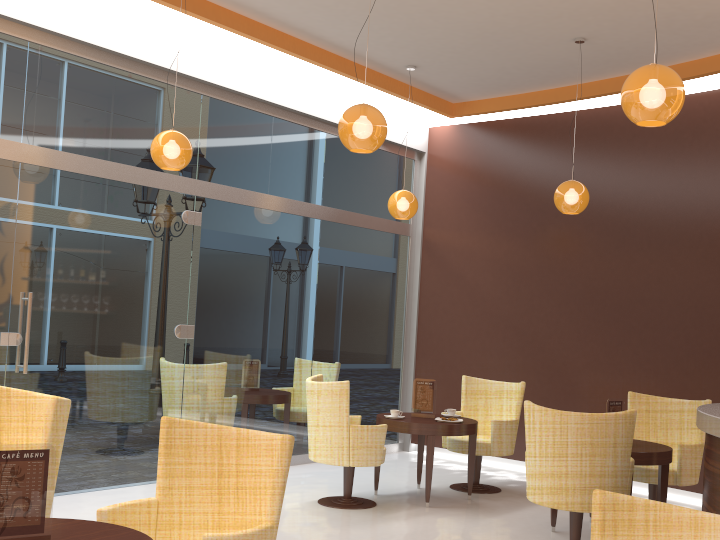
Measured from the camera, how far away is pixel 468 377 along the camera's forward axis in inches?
335

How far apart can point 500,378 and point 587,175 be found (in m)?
2.35

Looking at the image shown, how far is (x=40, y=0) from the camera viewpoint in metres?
6.67

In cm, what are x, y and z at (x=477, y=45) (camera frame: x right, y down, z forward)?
(105, -200, 796)

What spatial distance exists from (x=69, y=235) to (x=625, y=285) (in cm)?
515

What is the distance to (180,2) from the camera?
279 inches

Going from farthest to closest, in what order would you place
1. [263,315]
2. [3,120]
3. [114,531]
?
[263,315] → [3,120] → [114,531]

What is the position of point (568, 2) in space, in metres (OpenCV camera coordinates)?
(1.59, -2.04, 6.78)

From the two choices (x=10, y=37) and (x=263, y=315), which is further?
(x=263, y=315)

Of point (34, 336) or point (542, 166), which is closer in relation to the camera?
point (34, 336)

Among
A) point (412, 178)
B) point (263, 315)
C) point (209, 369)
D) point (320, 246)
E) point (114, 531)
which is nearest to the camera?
point (114, 531)

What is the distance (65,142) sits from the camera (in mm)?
6925

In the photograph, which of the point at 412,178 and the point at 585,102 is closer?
the point at 585,102

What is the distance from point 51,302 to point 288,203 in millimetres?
2699

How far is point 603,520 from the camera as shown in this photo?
8.42 ft

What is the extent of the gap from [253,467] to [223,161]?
4.82 metres

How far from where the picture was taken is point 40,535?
9.65 feet

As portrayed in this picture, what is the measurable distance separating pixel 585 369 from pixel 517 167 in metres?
2.32

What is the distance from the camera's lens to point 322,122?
30.0ft

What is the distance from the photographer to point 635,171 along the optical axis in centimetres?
867

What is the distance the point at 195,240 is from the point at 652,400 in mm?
4190

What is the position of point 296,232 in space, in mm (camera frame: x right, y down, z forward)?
(-630, -371, 8876)

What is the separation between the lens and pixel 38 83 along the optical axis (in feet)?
22.2
